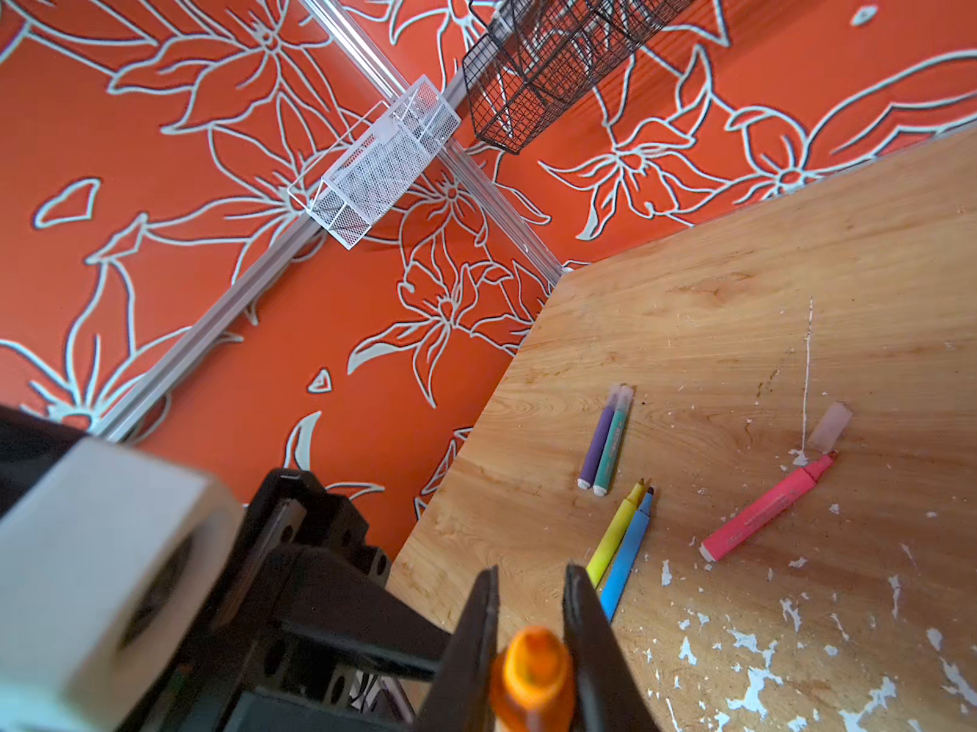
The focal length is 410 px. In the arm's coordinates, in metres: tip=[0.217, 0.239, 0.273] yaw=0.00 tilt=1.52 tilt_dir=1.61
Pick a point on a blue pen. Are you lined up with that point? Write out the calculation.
Blue pen: at (617, 577)
Spot straight below the gripper: below the picture
Error right in the picture ≈ -0.119 m
Error up in the picture ≈ 0.165 m
Picture right, in the arm's axes = (cos(yaw), sin(yaw)) = (cos(0.00), sin(0.00)) = (1.000, 0.000)
Picture up, in the arm's axes = (-sin(yaw), cos(yaw)) = (0.000, 1.000)
Move = error right × picture right + error up × picture up = -0.119 × (1.000, 0.000) + 0.165 × (0.000, 1.000) = (-0.119, 0.165) m
Target = tip + move = (0.217, 0.239) + (-0.119, 0.165) = (0.098, 0.404) m
Length of the move = √((-0.119)² + 0.165²) = 0.203 m
Lined up (within 0.02 m)? 0.203 ≥ 0.02, so no
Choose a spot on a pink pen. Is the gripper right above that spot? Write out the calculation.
Pink pen: at (800, 481)
Spot straight below the gripper: below the picture
Error right in the picture ≈ 0.051 m
Error up in the picture ≈ 0.162 m
Picture right, in the arm's axes = (cos(yaw), sin(yaw)) = (cos(0.00), sin(0.00)) = (1.000, 0.000)
Picture up, in the arm's axes = (-sin(yaw), cos(yaw)) = (0.000, 1.000)
Move = error right × picture right + error up × picture up = 0.051 × (1.000, 0.000) + 0.162 × (0.000, 1.000) = (0.051, 0.162) m
Target = tip + move = (0.217, 0.239) + (0.051, 0.162) = (0.268, 0.401) m
Length of the move = √(0.051² + 0.162²) = 0.170 m
Lined up (within 0.02 m)? 0.170 ≥ 0.02, so no
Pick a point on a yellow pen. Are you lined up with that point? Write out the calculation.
Yellow pen: at (621, 522)
Spot straight below the gripper: below the picture
Error right in the picture ≈ -0.101 m
Error up in the picture ≈ 0.208 m
Picture right, in the arm's axes = (cos(yaw), sin(yaw)) = (cos(0.00), sin(0.00)) = (1.000, 0.000)
Picture up, in the arm's axes = (-sin(yaw), cos(yaw)) = (0.000, 1.000)
Move = error right × picture right + error up × picture up = -0.101 × (1.000, 0.000) + 0.208 × (0.000, 1.000) = (-0.101, 0.208) m
Target = tip + move = (0.217, 0.239) + (-0.101, 0.208) = (0.116, 0.447) m
Length of the move = √((-0.101)² + 0.208²) = 0.231 m
Lined up (within 0.02 m)? 0.231 ≥ 0.02, so no
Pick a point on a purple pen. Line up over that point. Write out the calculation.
Purple pen: at (613, 398)
Spot straight below the gripper: below the picture
Error right in the picture ≈ -0.072 m
Error up in the picture ≈ 0.372 m
Picture right, in the arm's axes = (cos(yaw), sin(yaw)) = (cos(0.00), sin(0.00)) = (1.000, 0.000)
Picture up, in the arm's axes = (-sin(yaw), cos(yaw)) = (0.000, 1.000)
Move = error right × picture right + error up × picture up = -0.072 × (1.000, 0.000) + 0.372 × (0.000, 1.000) = (-0.072, 0.372) m
Target = tip + move = (0.217, 0.239) + (-0.072, 0.372) = (0.145, 0.611) m
Length of the move = √((-0.072)² + 0.372²) = 0.379 m
Already lined up (within 0.02 m)? 0.379 ≥ 0.02, so no
